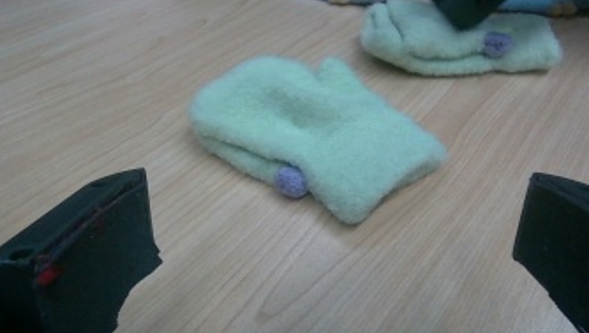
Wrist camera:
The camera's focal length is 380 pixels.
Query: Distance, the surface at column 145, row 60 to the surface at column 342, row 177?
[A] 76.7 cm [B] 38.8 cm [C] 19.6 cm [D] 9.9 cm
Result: C
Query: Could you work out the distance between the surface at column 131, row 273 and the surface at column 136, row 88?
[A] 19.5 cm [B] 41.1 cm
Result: A
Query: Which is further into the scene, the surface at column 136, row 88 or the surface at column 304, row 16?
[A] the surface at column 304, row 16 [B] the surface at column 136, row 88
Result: A
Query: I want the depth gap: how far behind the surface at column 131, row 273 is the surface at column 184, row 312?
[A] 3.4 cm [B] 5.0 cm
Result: B
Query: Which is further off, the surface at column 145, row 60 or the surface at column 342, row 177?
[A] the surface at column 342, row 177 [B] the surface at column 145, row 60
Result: B
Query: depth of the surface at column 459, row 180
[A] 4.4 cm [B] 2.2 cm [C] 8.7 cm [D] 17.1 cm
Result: D
